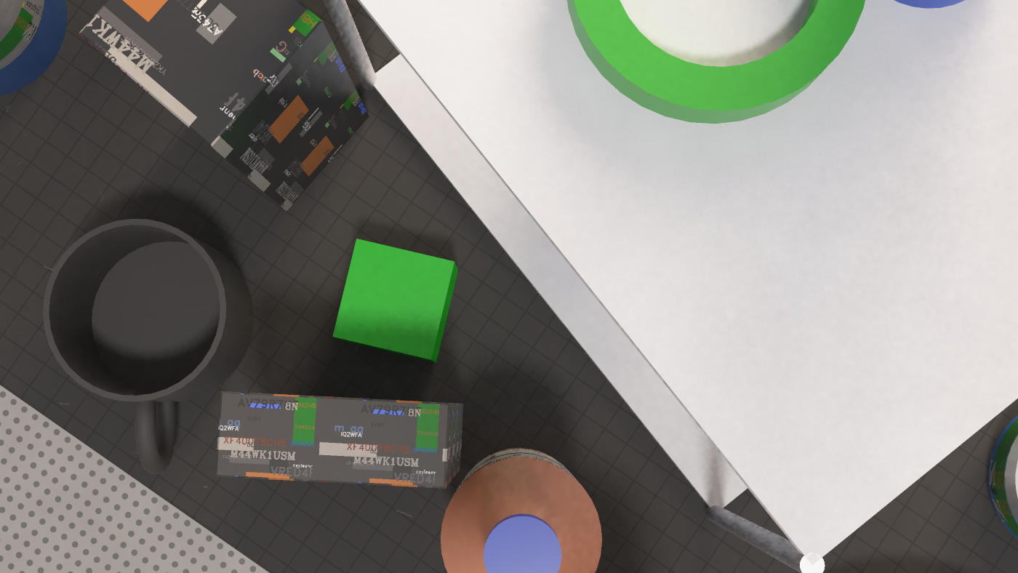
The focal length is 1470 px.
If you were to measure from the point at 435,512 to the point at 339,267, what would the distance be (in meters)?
0.14

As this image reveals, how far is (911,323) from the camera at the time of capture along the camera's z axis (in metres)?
0.54

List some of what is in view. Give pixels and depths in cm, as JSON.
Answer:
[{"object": "cube", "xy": [395, 300], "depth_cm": 74.3}]

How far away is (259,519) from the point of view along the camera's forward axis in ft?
2.58

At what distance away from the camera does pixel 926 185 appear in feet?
1.77

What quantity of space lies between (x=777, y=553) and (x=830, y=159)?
0.15m

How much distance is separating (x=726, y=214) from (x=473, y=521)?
6.67 inches

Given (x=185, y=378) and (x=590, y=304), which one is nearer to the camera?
(x=185, y=378)

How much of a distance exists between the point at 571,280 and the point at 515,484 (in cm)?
19.8

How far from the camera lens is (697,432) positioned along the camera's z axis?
0.78 m

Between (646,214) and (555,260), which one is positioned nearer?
(646,214)

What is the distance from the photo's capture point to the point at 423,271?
744mm

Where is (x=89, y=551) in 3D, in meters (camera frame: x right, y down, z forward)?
(-0.405, 0.256, 1.415)

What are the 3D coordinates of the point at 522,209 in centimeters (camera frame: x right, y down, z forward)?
(0.7, -4.1, 79.0)

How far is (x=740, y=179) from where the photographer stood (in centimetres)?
54.0

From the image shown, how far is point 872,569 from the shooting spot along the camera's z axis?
78.3 centimetres

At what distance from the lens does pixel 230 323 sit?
73.1 centimetres

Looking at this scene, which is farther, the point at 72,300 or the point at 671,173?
the point at 72,300
